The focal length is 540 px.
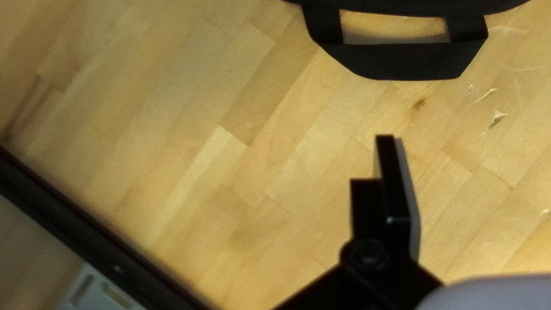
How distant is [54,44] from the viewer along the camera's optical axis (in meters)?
0.422

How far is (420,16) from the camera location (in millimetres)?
342

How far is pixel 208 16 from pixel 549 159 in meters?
0.258

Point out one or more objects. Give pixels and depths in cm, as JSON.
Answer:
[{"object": "handle", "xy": [399, 63], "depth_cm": 36.4}, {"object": "tabletop", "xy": [178, 88], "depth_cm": 40.5}]

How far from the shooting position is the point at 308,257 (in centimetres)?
39.9

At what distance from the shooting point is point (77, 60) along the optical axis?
420 mm

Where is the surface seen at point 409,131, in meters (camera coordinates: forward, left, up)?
(0.371, -0.094, 0.016)

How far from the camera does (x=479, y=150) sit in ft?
1.186

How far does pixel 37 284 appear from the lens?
1.468 ft

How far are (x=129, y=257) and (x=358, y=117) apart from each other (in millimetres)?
200

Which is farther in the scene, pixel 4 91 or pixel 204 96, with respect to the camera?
pixel 4 91

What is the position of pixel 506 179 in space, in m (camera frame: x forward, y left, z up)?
(0.360, -0.158, -0.017)

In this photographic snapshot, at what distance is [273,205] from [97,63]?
0.169 m

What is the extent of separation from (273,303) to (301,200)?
7.9 cm

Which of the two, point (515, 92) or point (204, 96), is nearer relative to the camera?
point (515, 92)

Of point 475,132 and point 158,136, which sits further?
point 158,136

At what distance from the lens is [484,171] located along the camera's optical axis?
1.189ft

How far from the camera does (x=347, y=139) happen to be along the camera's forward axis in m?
0.381
